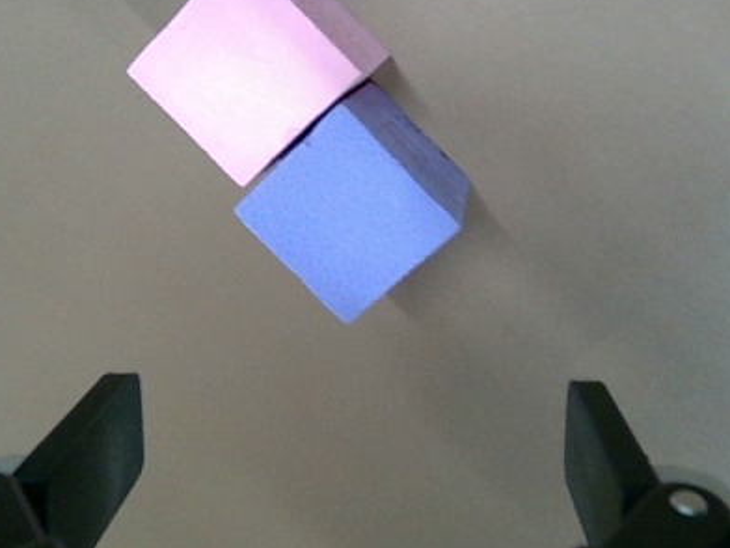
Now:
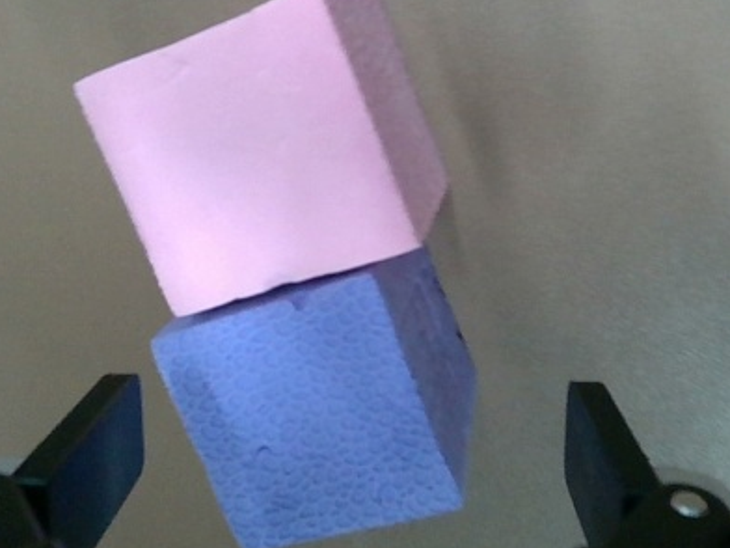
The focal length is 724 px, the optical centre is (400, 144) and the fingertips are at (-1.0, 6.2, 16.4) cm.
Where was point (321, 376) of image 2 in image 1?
[340, 181]
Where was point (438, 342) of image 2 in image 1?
[419, 151]
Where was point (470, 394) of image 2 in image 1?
[460, 183]
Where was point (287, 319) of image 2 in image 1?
[306, 155]
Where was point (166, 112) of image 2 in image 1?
[185, 62]
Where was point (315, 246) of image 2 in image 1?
[303, 102]
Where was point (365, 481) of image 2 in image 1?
[396, 237]
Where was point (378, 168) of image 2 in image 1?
[318, 37]
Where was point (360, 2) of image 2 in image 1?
out of view
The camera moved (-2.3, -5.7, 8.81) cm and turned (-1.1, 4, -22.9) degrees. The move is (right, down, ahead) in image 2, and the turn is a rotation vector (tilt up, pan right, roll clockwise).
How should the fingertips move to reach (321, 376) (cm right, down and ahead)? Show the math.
In image 1: (340, 181)
Lens distortion: small
Corrected for the turn = (340, 181) rotated by (1.1, -4, 22.9) degrees = (283, 131)
Shift in y = 131 - 376 = -245 px
Pixels from centre = 131 - 144 = -13 px
Depth = (focal length * move down - pixels from centre * move ahead) / shift = (724 * (-5.7) - (-13) * 8.81) / (-245) = (-4126.8 - (-114.53)) / (-245) = -4012.27 / (-245) = 16.4 cm
Right of the camera = (x - centre x) * depth / focal length = (321 - 400) * 16.4 / 724 = -1.8 cm
Down from the camera = (y - centre y) * depth / focal length = (376 - 144) * 16.4 / 724 = 5.3 cm
From the fingertips = (right, down, depth) - fingertips = (-1.8, 5.3, 16.4) - (-1.0, 6.2, 16.4) = (-0.8, -0.9, 0.0) cm
If I closed now, would that point be between the fingertips? yes
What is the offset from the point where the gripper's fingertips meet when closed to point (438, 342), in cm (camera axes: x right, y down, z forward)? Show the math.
In image 1: (419, 151)
Lens distortion: small
Corrected for the turn = (419, 151) rotated by (1.1, -4, 22.9) degrees = (368, 134)
Shift in y = 134 - 342 = -208 px
Pixels from centre = 134 - 144 = -10 px
Depth = (focal length * move down - pixels from centre * move ahead) / shift = (724 * (-5.7) - (-10) * 8.81) / (-208) = (-4126.8 - (-88.1)) / (-208) = -4038.7 / (-208) = 19.4 cm
Right of the camera = (x - centre x) * depth / focal length = (438 - 400) * 19.4 / 724 = 1.0 cm
Down from the camera = (y - centre y) * depth / focal length = (342 - 144) * 19.4 / 724 = 5.3 cm
From the fingertips = (right, down, depth) - fingertips = (1.0, 5.3, 19.4) - (-1.0, 6.2, 16.4) = (2.0, -0.9, 3.0) cm
If I closed now, would that point be between the fingertips? no
